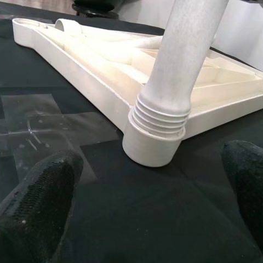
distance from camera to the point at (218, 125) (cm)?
32 cm.
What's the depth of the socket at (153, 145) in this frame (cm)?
20 cm.
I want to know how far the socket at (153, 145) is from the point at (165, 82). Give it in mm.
55 mm.
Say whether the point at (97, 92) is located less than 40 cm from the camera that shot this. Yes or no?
Yes.
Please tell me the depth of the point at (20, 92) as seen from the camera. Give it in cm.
27 cm.
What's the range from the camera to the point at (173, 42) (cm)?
16 cm.
